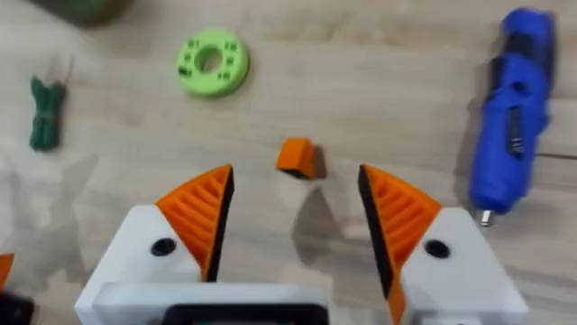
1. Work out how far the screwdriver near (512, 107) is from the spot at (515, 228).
11.5 cm
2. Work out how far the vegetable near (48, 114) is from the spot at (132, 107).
11.8 cm
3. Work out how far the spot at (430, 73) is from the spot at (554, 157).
14.4 cm
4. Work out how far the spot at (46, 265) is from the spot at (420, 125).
48.5 cm
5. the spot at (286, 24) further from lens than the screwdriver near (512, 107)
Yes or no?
yes
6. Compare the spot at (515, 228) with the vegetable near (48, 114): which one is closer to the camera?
the spot at (515, 228)
